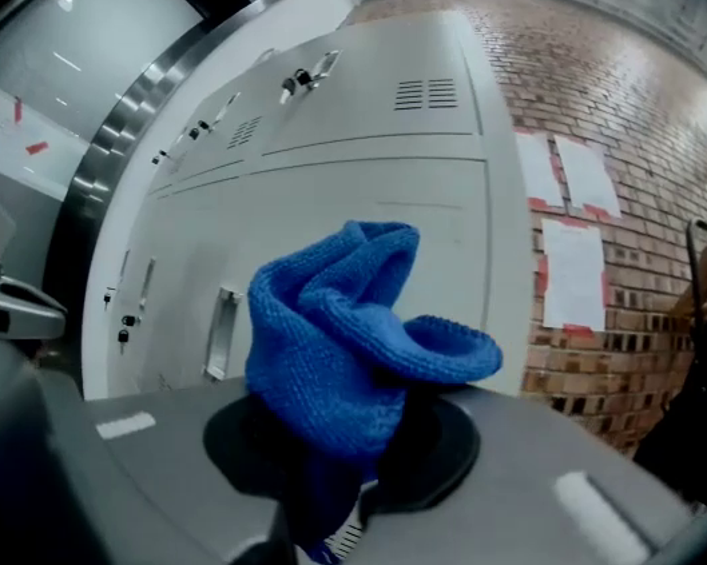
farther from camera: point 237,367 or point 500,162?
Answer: point 237,367
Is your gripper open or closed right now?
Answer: Closed on something
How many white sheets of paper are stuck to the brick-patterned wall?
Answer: Three
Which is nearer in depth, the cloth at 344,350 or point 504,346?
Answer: cloth at 344,350
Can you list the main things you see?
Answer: Blue cloth, lockers, keys, grey surface, papers, brick-patterned wall
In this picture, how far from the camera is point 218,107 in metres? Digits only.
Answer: 0.378
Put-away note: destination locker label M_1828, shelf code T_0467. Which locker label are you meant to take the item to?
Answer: The item should go to the locker labelled M_1828.
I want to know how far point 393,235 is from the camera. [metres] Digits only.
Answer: 0.095
